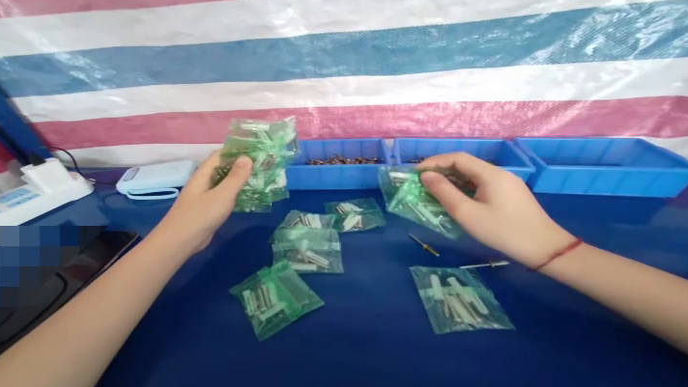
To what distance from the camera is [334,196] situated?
0.389m

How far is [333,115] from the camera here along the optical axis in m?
0.445

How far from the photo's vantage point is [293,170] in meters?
0.381

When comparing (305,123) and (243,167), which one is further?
(305,123)

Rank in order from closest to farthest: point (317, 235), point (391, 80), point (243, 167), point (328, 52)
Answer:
point (243, 167) < point (317, 235) < point (328, 52) < point (391, 80)

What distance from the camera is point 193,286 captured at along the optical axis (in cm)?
29.2

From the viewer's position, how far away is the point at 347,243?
0.313 metres

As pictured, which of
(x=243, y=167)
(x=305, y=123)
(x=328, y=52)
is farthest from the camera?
(x=305, y=123)

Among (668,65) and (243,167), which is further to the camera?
(668,65)

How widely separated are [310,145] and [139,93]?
0.295 meters

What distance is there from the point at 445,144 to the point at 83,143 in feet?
1.960

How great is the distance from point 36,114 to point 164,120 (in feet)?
0.623

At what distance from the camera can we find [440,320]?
0.249 m

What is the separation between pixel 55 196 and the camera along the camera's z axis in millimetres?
368

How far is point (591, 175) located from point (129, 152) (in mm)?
653

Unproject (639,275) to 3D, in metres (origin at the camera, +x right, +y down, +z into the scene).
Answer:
(0.176, 0.063, 0.216)

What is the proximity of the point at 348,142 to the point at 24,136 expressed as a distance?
520mm

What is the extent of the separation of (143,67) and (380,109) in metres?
0.363

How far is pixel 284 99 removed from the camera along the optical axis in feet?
1.417

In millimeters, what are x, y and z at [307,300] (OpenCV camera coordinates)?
(-32, 113, 264)

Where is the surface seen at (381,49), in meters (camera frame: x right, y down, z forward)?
(0.046, -0.237, 0.355)

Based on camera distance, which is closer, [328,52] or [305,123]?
[328,52]

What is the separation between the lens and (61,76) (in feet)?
1.233
